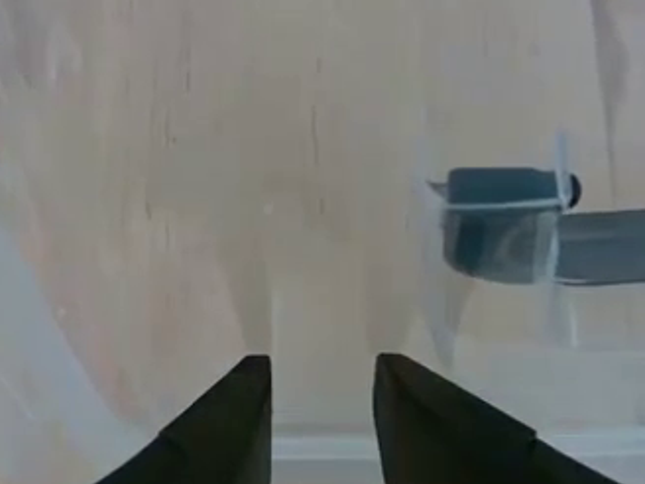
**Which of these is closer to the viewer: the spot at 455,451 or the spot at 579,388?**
The spot at 455,451

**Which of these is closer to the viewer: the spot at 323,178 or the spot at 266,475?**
The spot at 266,475

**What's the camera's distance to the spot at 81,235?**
16 cm

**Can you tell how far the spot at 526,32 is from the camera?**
18 cm

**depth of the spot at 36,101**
17 cm

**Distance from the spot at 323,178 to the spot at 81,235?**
7 cm

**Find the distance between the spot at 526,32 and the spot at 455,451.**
14 cm

